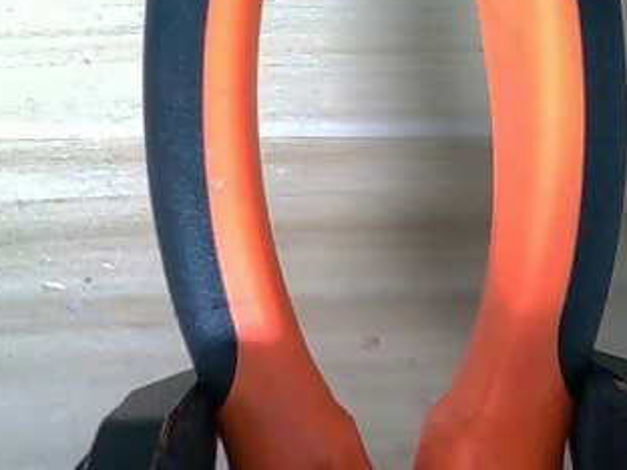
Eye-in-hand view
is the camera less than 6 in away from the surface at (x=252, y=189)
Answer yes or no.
yes
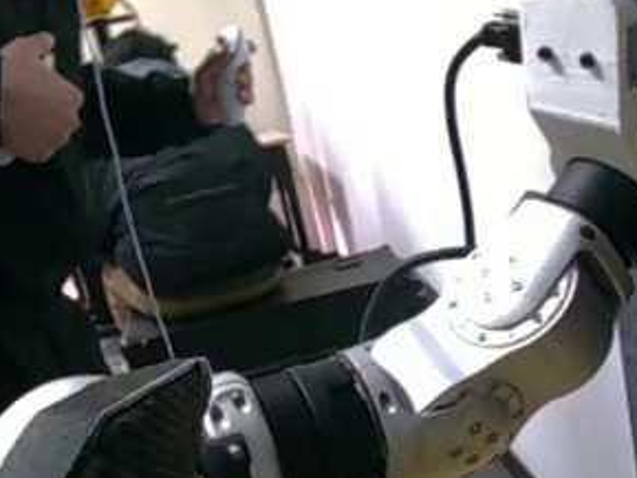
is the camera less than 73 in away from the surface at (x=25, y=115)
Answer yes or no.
yes
